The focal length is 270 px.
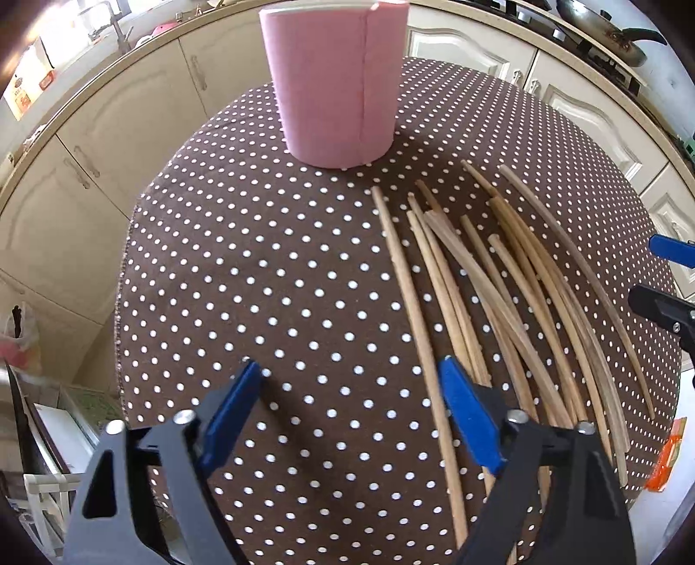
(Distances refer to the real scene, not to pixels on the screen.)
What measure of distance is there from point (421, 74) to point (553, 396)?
0.33 meters

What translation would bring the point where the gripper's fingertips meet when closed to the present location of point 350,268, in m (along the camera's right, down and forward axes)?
(0.000, -0.046, 0.002)

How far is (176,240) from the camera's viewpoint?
0.14m

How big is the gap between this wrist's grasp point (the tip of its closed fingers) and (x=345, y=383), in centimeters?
1.9

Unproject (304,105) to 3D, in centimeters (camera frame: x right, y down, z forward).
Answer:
(-2.5, -9.8, 11.7)

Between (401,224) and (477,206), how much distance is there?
0.05m

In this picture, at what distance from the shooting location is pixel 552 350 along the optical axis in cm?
11.4

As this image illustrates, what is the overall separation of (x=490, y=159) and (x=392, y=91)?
97mm

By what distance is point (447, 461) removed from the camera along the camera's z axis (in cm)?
9.6

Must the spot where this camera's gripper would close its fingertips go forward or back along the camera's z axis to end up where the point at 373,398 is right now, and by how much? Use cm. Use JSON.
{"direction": "back", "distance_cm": 2.0}

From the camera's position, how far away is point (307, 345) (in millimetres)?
119

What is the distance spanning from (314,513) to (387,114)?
21.4 centimetres

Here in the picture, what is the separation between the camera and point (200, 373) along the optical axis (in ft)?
0.37

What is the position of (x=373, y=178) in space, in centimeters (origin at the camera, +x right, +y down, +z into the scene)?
(1.4, -7.0, 15.6)

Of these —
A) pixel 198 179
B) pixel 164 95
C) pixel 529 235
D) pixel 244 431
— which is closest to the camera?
pixel 244 431

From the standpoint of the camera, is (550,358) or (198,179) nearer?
(550,358)

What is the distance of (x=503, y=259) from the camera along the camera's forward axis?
13.3 cm

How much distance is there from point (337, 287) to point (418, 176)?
0.09 metres

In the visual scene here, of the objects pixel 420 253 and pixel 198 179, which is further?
pixel 198 179

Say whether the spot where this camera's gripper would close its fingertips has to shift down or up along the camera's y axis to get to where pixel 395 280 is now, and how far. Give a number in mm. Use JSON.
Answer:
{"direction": "up", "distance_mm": 40}

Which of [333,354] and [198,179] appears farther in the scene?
[198,179]

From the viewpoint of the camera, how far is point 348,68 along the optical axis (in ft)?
0.31

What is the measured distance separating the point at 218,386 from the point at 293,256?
7.6cm

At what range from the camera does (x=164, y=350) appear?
0.12 m

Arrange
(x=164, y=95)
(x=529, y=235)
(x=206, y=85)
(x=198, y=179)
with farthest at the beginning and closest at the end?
(x=206, y=85)
(x=164, y=95)
(x=198, y=179)
(x=529, y=235)

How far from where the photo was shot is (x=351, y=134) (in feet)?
0.45

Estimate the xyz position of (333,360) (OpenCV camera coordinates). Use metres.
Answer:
(-0.008, 0.031, 0.117)
